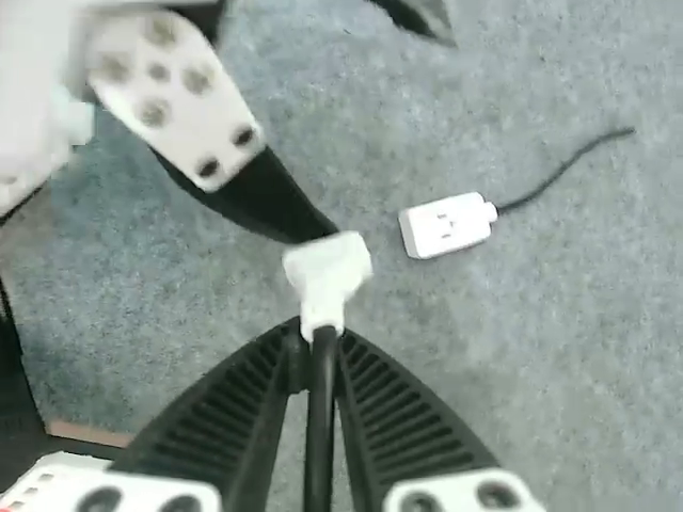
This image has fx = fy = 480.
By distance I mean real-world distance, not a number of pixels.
The distance separating the spot at column 382, row 51 and the spot at column 255, row 443 is roughly 25.5 centimetres.
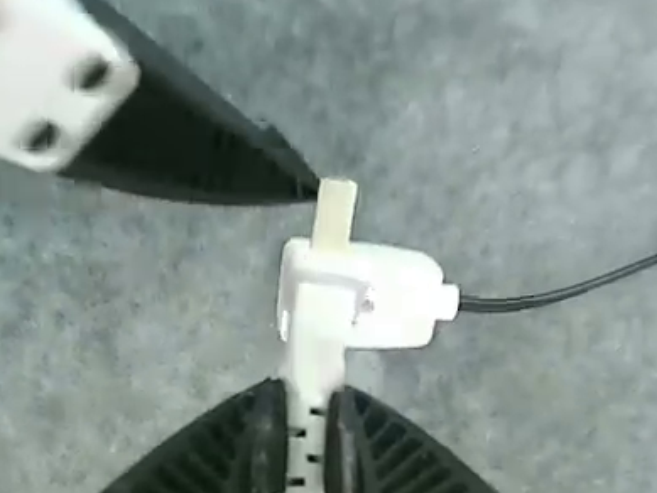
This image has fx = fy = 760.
The distance separating the spot at column 652, row 379 and the spot at column 537, row 147 is roughly 10.3 centimetres.
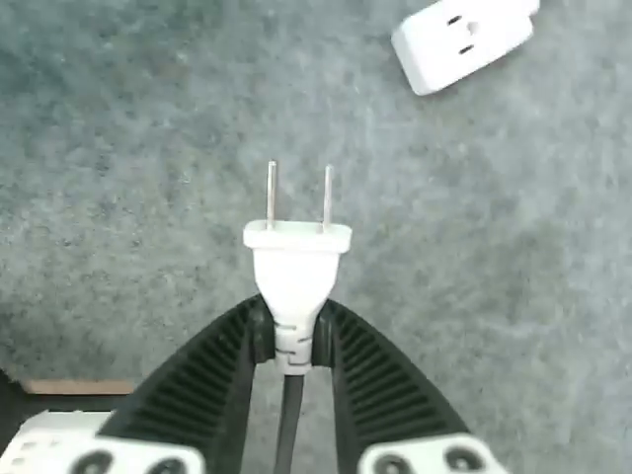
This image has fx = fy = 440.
The distance separating the spot at column 236, row 161 and the spot at column 99, row 327 is roughly 9.5 centimetres.
